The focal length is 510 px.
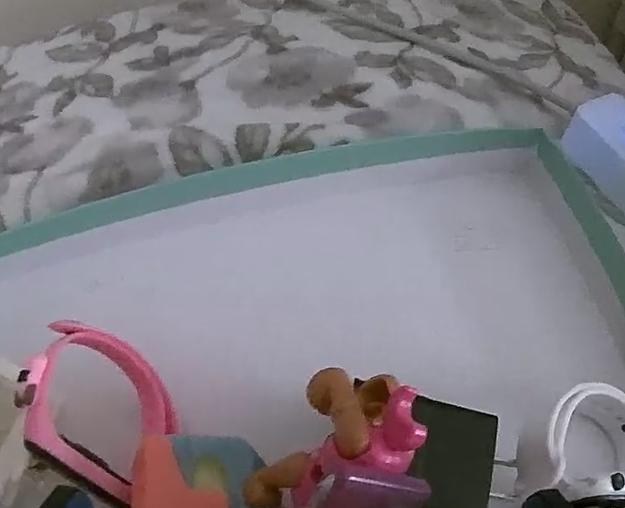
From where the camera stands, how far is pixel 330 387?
128 mm

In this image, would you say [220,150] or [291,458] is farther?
[220,150]

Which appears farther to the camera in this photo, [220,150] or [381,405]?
[220,150]

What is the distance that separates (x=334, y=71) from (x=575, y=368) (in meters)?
0.220

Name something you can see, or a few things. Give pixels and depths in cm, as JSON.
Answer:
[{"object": "mint-rimmed tray", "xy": [211, 183], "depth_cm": 22.1}]

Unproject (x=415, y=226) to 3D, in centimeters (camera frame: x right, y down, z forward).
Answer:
(4.7, -1.3, 23.2)

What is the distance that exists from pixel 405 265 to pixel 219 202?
8.7 cm

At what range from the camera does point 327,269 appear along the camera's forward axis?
220 millimetres

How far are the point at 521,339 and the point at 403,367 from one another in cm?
5.4

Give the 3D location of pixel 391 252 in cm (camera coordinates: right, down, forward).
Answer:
(3.5, -0.1, 22.4)

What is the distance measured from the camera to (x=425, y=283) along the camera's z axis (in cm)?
21.6

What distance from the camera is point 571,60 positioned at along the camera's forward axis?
0.330 metres

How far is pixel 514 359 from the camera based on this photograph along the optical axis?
0.196 m

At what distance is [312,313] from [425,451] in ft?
0.259

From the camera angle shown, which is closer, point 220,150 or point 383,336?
point 383,336

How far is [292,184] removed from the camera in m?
0.232

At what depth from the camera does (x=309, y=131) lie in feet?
0.867

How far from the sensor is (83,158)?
27.0 centimetres
